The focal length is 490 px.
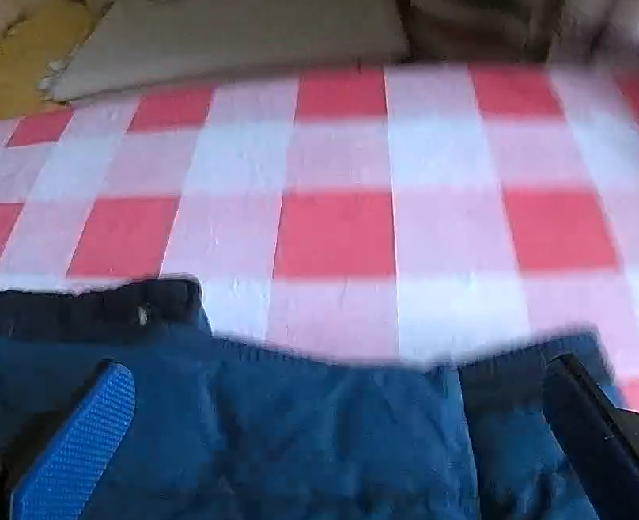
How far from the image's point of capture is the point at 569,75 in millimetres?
292

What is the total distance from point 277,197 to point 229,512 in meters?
0.158

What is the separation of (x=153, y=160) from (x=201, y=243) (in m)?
0.076

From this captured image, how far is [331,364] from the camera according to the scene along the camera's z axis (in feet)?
0.562

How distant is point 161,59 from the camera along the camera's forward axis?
61.3 centimetres

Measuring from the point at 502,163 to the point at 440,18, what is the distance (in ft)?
1.488

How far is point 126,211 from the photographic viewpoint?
0.257 m

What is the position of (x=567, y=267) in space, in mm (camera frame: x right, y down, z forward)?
(117, 5, 210)

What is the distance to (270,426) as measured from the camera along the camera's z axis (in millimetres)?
158

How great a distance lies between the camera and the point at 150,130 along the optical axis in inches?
11.62

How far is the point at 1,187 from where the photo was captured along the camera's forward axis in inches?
11.13

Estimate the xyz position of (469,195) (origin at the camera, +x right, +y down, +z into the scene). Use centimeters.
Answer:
(7.7, -3.3, 24.0)

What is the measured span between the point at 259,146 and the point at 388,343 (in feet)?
0.457

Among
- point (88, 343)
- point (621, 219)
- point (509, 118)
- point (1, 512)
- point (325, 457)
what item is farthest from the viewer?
point (509, 118)

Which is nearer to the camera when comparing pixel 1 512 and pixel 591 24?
pixel 1 512

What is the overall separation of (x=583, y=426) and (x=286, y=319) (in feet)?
0.468

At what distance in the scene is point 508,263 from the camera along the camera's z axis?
21.5 centimetres

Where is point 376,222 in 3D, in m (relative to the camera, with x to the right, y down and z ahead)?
(0.027, -0.018, 0.236)

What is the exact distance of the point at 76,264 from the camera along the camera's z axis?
0.785ft

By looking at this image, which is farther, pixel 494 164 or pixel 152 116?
pixel 152 116

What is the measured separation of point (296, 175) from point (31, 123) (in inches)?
9.08

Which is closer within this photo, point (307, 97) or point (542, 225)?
point (542, 225)

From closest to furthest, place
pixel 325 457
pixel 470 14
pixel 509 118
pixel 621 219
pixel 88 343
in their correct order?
pixel 325 457
pixel 88 343
pixel 621 219
pixel 509 118
pixel 470 14
